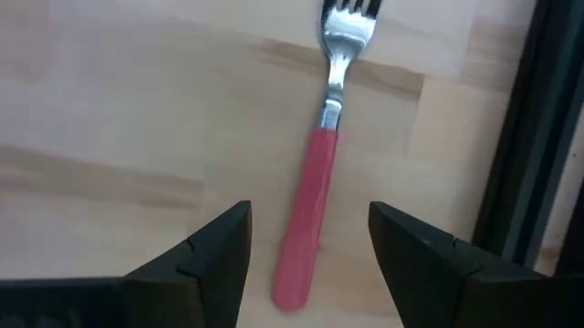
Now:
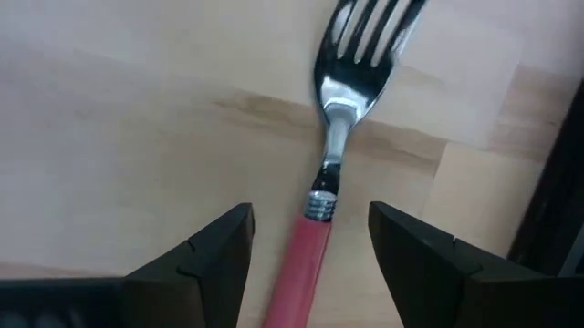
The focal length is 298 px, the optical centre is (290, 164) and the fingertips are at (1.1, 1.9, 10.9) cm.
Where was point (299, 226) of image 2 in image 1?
[313, 136]
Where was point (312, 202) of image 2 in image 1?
[322, 115]
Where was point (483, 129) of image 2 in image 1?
[454, 66]
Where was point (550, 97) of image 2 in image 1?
[504, 41]
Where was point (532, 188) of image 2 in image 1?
[502, 115]
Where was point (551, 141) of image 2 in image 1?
[512, 76]
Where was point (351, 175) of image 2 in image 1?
[351, 100]
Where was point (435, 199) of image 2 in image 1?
[420, 124]
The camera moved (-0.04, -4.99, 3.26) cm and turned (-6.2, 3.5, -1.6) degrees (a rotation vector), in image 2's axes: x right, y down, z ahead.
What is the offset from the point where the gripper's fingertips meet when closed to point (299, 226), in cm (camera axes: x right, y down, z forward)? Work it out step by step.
Match in image 1: (313, 136)
Lens distortion: small
Corrected for the turn = (313, 136) rotated by (6.2, -3.5, 1.6) degrees = (296, 104)
Disparity in y = 104 - 226 = -122 px
Pixels from centre = 104 - 164 = -60 px
Depth = (focal length * move down - pixels from centre * move ahead) / disparity = (298 * (-4.99) - (-60) * 3.26) / (-122) = (-1487.02 - (-195.6)) / (-122) = -1291.42 / (-122) = 10.6 cm
Right of the camera = (x - centre x) * depth / focal length = (299 - 290) * 10.6 / 298 = 0.3 cm
Down from the camera = (y - centre y) * depth / focal length = (226 - 164) * 10.6 / 298 = 2.2 cm
From the fingertips = (right, down, depth) - fingertips = (0.3, 2.2, 10.6) - (1.1, 1.9, 10.9) = (-0.8, 0.3, -0.3) cm
Would the fingertips close on that exact spot? yes
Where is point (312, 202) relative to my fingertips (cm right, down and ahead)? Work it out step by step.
Match in image 1: (322, 115)
Lens distortion: small
Corrected for the turn = (322, 115) rotated by (6.2, -3.5, 1.6) degrees = (306, 82)
Disparity in y = 82 - 202 = -120 px
Pixels from centre = 82 - 164 = -82 px
Depth = (focal length * move down - pixels from centre * move ahead) / disparity = (298 * (-4.99) - (-82) * 3.26) / (-120) = (-1487.02 - (-267.32)) / (-120) = -1219.7 / (-120) = 10.2 cm
Right of the camera = (x - centre x) * depth / focal length = (312 - 290) * 10.2 / 298 = 0.8 cm
Down from the camera = (y - centre y) * depth / focal length = (202 - 164) * 10.2 / 298 = 1.3 cm
From the fingertips = (right, down, depth) - fingertips = (0.8, 1.3, 10.2) - (1.1, 1.9, 10.9) = (-0.3, -0.6, -0.7) cm
Would the fingertips close on that exact spot? yes
